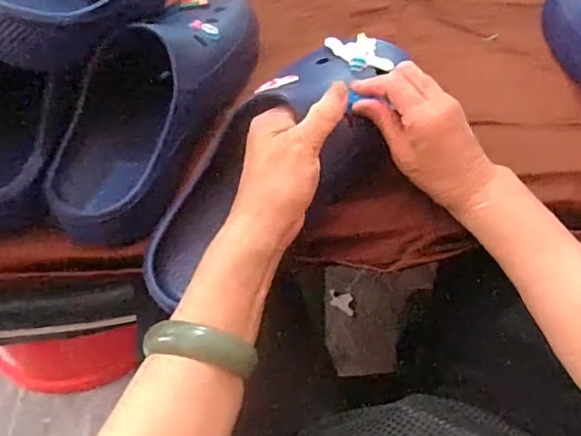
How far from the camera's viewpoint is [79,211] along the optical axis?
0.45 m

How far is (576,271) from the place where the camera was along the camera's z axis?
0.35m

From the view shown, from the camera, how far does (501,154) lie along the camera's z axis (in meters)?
0.48

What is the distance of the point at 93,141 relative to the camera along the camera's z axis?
1.546 ft

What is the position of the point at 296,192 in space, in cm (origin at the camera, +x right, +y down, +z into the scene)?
(0.7, -1.8, 37.1)

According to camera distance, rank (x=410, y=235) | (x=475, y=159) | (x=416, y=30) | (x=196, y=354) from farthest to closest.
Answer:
1. (x=416, y=30)
2. (x=410, y=235)
3. (x=475, y=159)
4. (x=196, y=354)

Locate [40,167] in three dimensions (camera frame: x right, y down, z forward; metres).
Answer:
(-0.178, -0.039, 0.458)

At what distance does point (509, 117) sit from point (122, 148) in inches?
13.12

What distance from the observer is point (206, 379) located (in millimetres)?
338

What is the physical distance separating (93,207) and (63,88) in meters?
0.10

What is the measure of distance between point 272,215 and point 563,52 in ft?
1.18

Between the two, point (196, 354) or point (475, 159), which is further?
point (475, 159)

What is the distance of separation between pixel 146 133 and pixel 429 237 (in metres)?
0.24

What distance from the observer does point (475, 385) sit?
471 millimetres

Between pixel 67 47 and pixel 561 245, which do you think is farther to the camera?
pixel 67 47

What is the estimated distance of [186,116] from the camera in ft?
1.52

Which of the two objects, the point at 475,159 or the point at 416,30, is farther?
the point at 416,30

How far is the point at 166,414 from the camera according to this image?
32.2 cm

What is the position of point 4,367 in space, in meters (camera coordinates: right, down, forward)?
(-0.438, 0.232, 1.022)

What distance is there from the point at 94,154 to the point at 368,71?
0.738ft

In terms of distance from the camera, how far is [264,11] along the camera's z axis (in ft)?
1.93

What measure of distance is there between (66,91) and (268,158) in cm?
19.0

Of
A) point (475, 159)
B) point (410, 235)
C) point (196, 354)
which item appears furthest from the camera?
point (410, 235)
